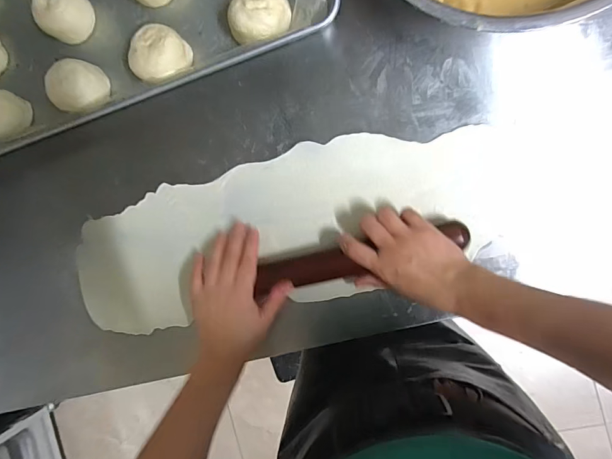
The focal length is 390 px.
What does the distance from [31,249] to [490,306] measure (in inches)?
29.66

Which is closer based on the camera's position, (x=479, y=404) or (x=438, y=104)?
(x=479, y=404)

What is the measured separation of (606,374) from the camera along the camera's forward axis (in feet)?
0.978

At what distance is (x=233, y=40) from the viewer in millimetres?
484

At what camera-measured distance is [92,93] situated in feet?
1.609

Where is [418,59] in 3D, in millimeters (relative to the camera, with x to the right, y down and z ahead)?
(132, -201, 451)

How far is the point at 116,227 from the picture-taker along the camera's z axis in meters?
0.527

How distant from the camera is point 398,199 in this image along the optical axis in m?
0.459

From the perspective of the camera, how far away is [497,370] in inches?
20.58

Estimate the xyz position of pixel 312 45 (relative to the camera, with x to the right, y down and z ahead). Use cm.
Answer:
(0.8, -22.9, 47.7)

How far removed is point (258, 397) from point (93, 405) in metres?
0.768

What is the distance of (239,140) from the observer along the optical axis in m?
0.490

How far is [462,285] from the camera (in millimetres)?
380

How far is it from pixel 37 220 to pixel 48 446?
3.929ft

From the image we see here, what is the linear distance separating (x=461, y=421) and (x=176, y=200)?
15.95 inches

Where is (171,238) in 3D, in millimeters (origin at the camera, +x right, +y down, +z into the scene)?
(-179, 11, 518)

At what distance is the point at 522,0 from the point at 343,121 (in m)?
0.224

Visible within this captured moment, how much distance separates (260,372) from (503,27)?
1.386 m

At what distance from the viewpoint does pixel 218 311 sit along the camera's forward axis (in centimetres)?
43.6

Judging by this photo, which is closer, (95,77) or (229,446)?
(95,77)

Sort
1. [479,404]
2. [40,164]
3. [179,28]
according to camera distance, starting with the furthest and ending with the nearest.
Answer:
1. [40,164]
2. [179,28]
3. [479,404]

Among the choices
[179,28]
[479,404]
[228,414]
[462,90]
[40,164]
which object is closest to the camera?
[479,404]

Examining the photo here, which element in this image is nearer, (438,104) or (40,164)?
(438,104)
